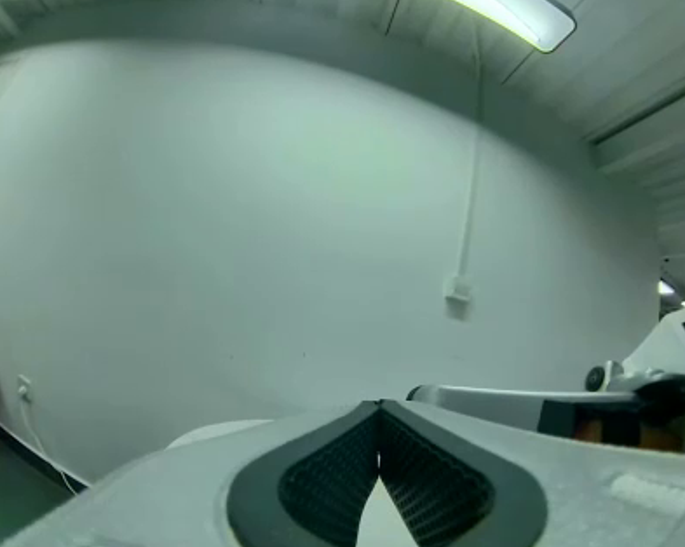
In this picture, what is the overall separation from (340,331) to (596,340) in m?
1.400

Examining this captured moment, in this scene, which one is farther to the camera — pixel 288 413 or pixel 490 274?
pixel 490 274

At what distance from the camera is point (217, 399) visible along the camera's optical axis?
83.4 cm

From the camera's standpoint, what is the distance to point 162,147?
35.93 inches

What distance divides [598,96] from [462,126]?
90.9 centimetres

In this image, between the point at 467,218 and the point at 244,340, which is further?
the point at 467,218

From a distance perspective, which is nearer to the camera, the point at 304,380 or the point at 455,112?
the point at 304,380

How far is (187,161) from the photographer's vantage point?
0.916m

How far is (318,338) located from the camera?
88.7 cm

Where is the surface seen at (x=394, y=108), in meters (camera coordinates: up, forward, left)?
(0.728, 1.027, -0.211)

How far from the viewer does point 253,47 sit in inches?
39.33

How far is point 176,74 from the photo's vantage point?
94.6cm

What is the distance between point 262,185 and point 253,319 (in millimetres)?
477

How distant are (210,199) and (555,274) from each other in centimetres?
153.3

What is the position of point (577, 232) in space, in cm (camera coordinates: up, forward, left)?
(22.6, 107.1, -125.7)

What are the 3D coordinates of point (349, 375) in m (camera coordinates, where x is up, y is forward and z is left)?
(-0.355, 0.882, -0.018)

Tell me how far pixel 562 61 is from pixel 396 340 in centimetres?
160.7

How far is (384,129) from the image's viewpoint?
100.8 cm

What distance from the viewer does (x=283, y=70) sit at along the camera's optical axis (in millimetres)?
1000

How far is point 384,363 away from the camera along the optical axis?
2.942ft

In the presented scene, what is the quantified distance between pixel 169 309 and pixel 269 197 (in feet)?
1.719
